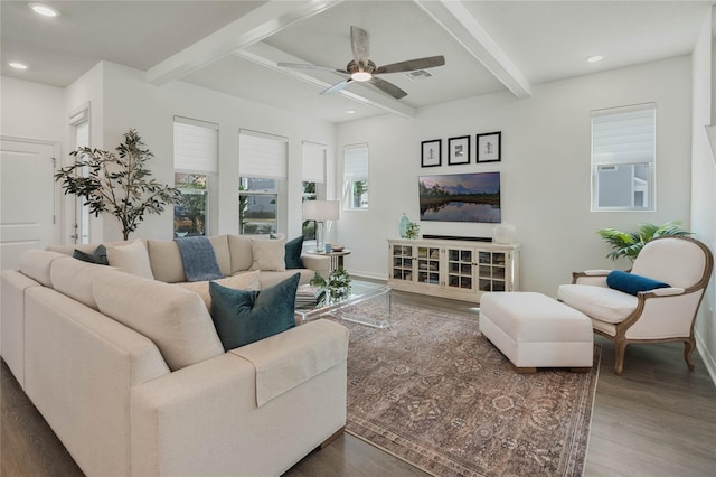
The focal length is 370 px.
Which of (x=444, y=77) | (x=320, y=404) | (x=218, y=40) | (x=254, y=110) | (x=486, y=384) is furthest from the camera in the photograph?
(x=254, y=110)

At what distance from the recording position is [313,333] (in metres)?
1.81

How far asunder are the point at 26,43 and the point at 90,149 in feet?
3.60

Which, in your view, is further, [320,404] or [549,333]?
[549,333]

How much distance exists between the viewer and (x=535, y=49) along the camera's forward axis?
3805mm

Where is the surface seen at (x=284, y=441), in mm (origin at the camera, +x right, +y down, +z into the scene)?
(-318, 881, 1624)

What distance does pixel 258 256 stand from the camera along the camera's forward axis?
450 centimetres

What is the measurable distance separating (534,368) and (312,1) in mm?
3091

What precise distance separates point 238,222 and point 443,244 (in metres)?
2.99

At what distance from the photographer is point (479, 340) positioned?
137 inches

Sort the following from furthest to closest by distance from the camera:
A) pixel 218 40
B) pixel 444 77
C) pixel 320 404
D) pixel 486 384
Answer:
1. pixel 444 77
2. pixel 218 40
3. pixel 486 384
4. pixel 320 404

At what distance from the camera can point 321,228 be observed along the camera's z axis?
676 centimetres

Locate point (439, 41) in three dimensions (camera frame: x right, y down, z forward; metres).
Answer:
(0.79, -1.91, 3.65)

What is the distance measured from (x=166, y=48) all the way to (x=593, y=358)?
16.2 feet

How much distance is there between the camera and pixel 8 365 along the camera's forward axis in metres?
2.70

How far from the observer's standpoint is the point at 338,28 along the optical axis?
3389mm

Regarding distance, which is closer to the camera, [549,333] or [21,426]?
[21,426]

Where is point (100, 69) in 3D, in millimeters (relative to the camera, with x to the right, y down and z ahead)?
(-2877, -1878, 4176)

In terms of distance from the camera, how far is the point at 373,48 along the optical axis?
3781 millimetres

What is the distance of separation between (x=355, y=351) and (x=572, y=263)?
3140 mm

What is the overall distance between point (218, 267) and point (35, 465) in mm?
2580

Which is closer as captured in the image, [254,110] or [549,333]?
[549,333]

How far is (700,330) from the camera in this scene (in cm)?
335
